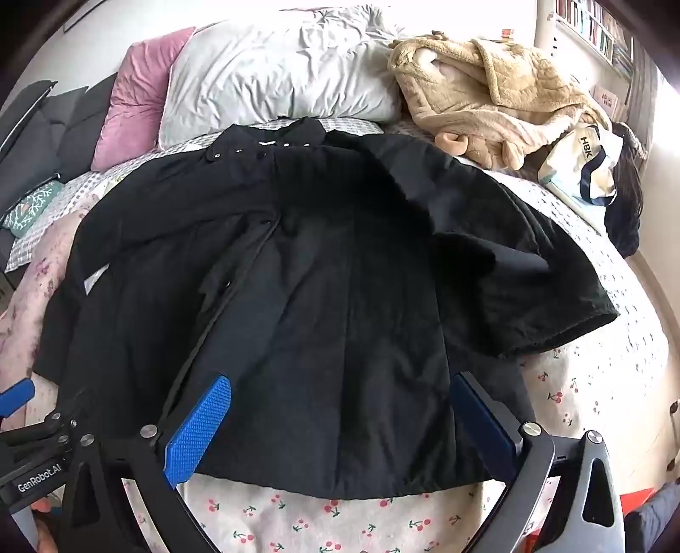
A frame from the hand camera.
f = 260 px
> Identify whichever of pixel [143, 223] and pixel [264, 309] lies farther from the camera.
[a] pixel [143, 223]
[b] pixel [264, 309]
a
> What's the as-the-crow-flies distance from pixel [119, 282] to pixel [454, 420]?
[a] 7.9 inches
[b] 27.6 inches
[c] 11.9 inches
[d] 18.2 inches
d
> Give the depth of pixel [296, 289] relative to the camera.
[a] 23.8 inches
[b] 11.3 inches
b
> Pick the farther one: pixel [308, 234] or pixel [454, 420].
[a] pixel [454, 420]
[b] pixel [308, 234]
b
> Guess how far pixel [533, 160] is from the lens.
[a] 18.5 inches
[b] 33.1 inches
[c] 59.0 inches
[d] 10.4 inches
a
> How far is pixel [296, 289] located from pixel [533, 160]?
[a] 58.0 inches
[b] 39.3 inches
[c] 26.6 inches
c
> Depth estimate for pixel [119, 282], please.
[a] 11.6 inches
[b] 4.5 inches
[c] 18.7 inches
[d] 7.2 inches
a
